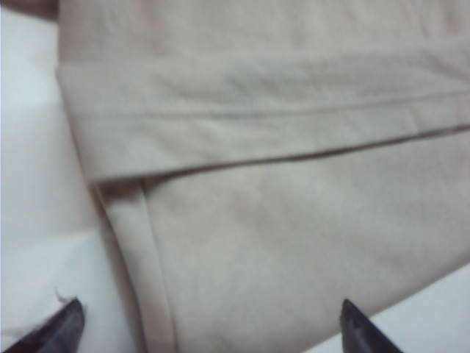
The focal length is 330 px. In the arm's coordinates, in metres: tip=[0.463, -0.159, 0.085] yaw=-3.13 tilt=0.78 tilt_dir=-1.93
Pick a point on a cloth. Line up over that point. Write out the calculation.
Cloth: pixel (294, 221)
Spot straight below the gripper: (180, 290)
Offset right in the image ≈ 0.051 m
Offset up in the image ≈ 0.030 m
Image right, in the arm's axes = (cos(yaw), sin(yaw)) = (cos(-3.13), sin(-3.13)) = (-1.000, -0.012)
Image up, in the arm's axes = (-sin(yaw), cos(yaw)) = (0.012, -1.000)
Move = offset right · image right + offset up · image up = 0.051 · (-1.000, -0.012) + 0.030 · (0.012, -1.000) = (-0.051, -0.031) m
Goal = tip + move = (0.463, -0.159) + (-0.051, -0.031) = (0.412, -0.190) m
Length of the move = √((-0.051)² + (-0.031)²) = 0.060 m
Lined up to begin with (within 0.02 m)? 0.060 ≥ 0.02, so no
